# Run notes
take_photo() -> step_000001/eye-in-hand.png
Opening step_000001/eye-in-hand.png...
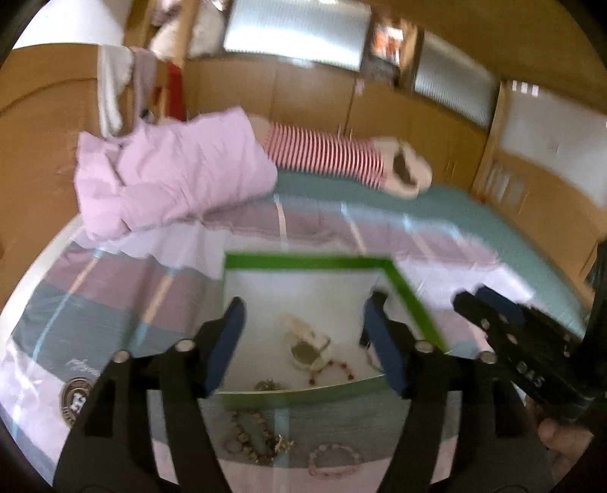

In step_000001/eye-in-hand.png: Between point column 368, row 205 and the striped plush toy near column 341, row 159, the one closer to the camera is point column 368, row 205.
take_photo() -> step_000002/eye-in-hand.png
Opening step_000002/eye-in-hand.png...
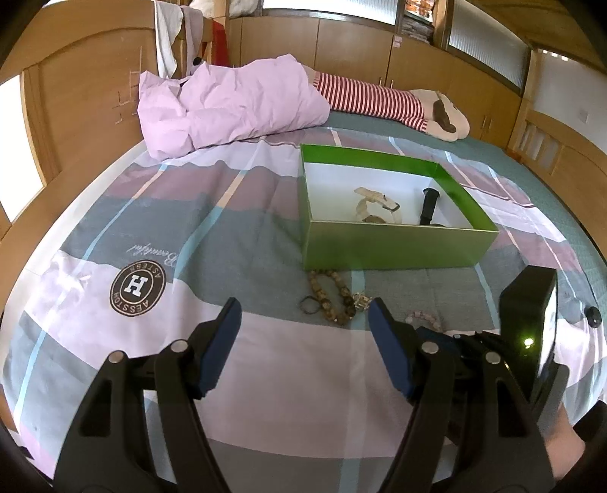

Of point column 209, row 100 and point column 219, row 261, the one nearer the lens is point column 219, row 261.
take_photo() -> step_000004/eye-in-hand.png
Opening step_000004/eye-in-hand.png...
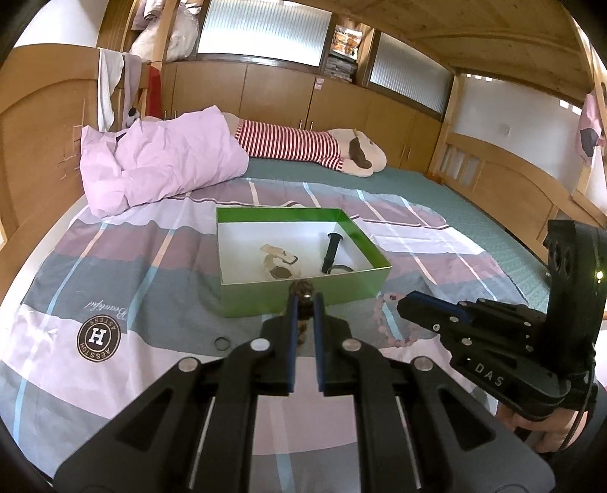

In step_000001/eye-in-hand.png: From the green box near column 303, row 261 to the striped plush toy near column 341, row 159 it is 69.8 cm.
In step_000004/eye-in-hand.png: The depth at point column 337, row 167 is 105.8 cm.
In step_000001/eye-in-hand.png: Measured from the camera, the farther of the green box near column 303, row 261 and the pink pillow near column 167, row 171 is the pink pillow.
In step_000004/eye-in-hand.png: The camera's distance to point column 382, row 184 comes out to 104.0 cm.
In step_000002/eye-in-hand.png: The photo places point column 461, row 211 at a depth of 32.9 cm.
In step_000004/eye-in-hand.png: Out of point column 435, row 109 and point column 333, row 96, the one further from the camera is point column 435, row 109.
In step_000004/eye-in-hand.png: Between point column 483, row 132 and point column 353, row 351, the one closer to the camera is point column 353, row 351.
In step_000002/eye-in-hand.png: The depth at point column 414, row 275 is 27.3 cm.
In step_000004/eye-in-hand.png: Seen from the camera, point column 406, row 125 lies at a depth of 135.4 cm.
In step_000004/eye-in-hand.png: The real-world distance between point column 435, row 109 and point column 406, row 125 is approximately 36.0 cm.
